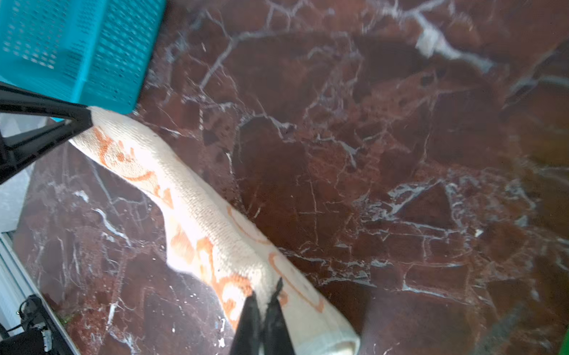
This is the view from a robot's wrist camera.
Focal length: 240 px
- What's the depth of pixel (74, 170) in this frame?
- 17.7in
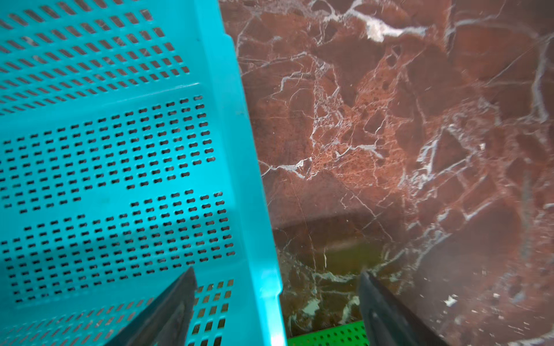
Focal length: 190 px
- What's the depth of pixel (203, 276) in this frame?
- 8.0in
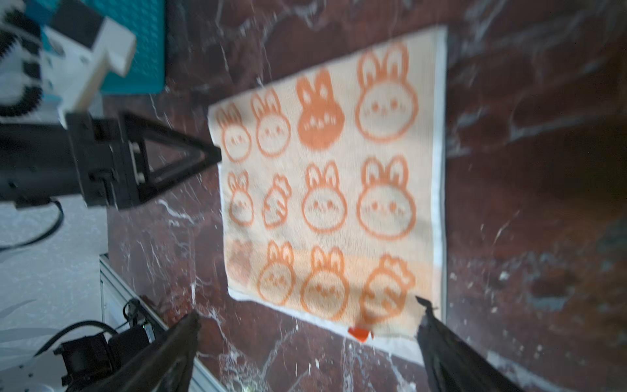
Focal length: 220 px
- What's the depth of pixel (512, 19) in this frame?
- 5.5in
